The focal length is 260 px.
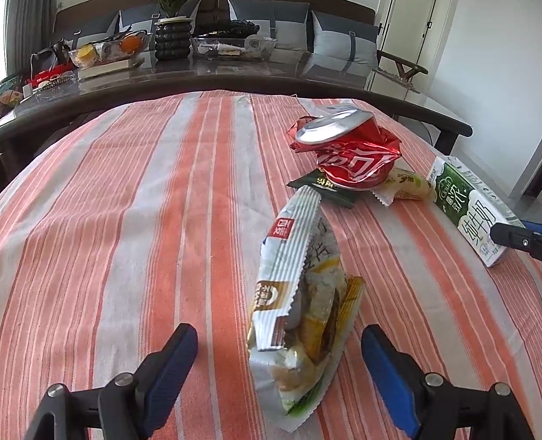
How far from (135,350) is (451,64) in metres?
3.073

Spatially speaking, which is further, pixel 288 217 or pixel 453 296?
pixel 453 296

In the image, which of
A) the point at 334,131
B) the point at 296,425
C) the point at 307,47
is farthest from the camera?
the point at 307,47

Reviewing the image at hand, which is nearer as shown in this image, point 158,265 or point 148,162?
point 158,265

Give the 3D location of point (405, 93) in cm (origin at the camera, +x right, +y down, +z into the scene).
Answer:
(39.4, -39.7, 64.3)

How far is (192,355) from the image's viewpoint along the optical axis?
10.1cm

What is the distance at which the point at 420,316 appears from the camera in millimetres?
135

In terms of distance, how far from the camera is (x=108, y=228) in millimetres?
156

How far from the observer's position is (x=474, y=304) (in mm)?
146

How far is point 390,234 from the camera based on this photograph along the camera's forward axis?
18.8 centimetres

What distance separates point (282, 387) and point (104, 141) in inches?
11.80

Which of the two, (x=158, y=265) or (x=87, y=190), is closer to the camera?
(x=158, y=265)

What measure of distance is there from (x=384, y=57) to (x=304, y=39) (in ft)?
2.623

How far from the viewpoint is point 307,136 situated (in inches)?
7.35

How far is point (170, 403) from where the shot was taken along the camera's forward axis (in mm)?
70

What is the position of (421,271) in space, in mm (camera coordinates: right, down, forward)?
(109, 34, 165)

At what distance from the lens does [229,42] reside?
53.0cm

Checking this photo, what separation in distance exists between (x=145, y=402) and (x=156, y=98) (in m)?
0.459

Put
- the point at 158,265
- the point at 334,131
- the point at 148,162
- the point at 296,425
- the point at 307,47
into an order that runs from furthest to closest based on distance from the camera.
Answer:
the point at 307,47
the point at 148,162
the point at 334,131
the point at 158,265
the point at 296,425

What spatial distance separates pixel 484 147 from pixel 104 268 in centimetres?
266.7

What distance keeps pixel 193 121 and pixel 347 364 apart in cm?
30.3

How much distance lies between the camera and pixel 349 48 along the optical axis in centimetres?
157.6

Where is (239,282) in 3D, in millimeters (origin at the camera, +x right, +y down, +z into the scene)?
(-18, 34, 141)
